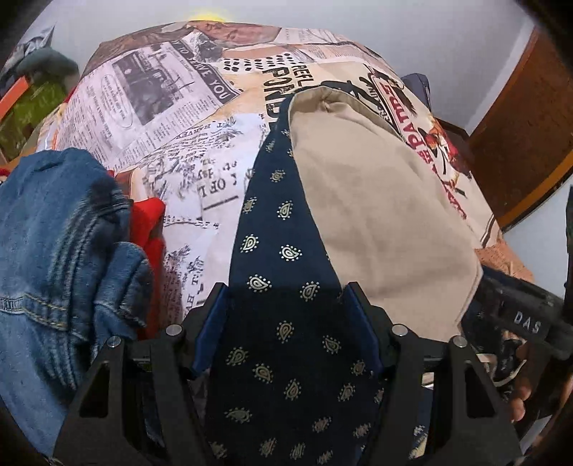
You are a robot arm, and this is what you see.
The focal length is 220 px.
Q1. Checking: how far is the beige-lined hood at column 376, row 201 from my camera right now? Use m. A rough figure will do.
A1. about 0.12 metres

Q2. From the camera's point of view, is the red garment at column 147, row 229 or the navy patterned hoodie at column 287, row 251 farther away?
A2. the red garment

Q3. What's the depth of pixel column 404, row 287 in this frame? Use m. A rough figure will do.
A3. about 0.10 metres

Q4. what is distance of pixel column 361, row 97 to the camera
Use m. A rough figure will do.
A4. about 0.25 metres

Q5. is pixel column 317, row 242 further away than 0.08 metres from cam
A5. yes

